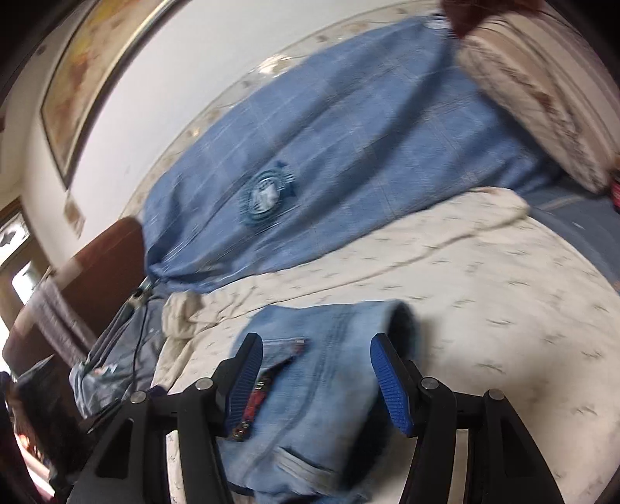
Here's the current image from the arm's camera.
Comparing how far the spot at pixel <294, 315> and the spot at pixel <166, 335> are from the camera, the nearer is the spot at pixel <294, 315>.
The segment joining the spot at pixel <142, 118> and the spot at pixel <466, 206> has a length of 1213mm.
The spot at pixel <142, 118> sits 677mm from the camera.
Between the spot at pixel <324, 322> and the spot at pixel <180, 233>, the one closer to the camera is the spot at pixel <324, 322>.
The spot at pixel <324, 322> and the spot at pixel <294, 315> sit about 48mm from each other.
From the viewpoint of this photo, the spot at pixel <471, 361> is 158mm away.
